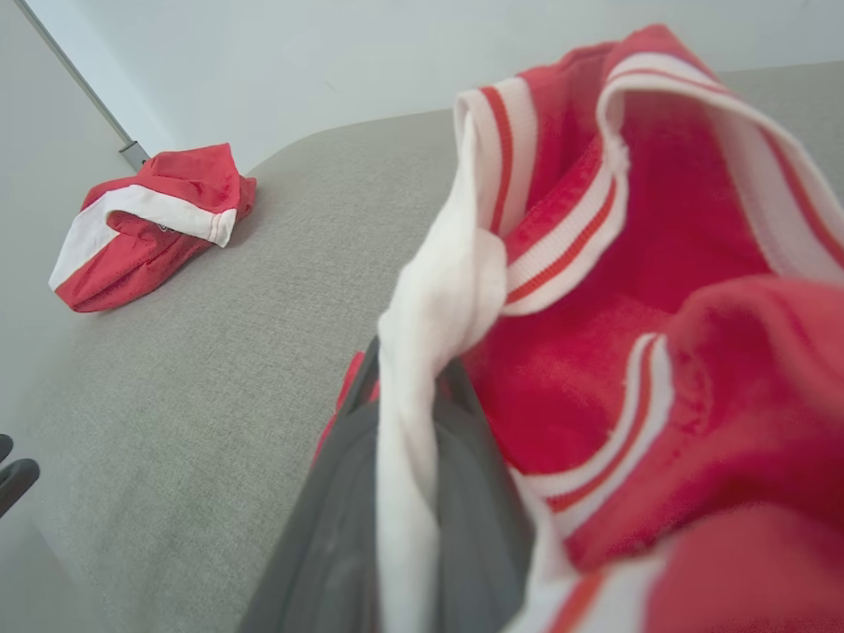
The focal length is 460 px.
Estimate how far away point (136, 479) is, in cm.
26.6
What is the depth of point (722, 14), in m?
0.411
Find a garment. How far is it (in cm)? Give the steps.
Position in the image: (155, 216)
Edge pixels: (49, 284), (236, 169)
Apparent size = √((236 - 49)² + (284 - 169)²) = 220 px
Actual size ≈ 18.9 cm
Depth = focal length × actual size / apparent size = 460 × 18.9 / 220 = 39.5 cm
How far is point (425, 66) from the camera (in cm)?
59.9
